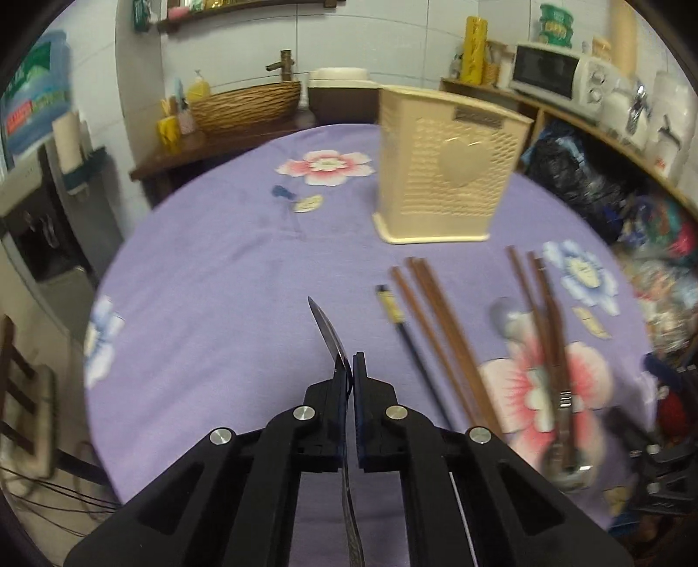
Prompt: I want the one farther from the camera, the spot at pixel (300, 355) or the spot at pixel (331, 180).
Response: spot at pixel (331, 180)

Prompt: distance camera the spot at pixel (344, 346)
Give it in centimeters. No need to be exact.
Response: 19

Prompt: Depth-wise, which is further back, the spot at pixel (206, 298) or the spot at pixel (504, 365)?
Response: spot at pixel (206, 298)

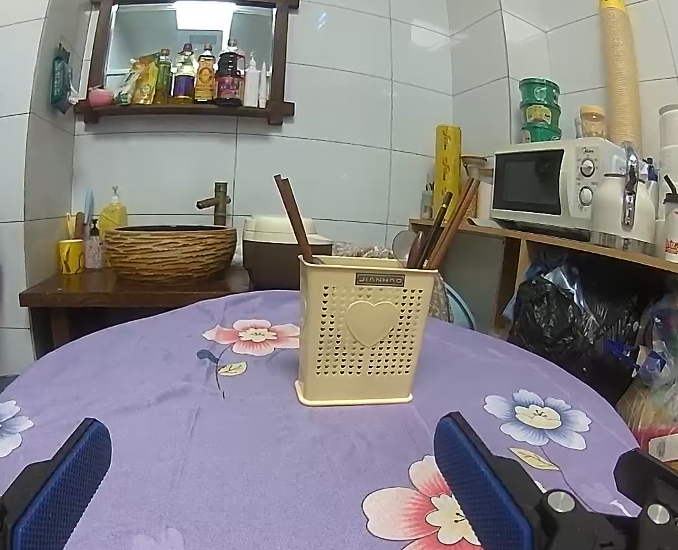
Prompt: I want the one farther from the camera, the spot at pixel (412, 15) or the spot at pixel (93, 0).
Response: spot at pixel (412, 15)

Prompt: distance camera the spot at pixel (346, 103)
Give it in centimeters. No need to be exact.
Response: 144

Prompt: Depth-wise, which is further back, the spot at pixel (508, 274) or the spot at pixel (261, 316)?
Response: spot at pixel (508, 274)

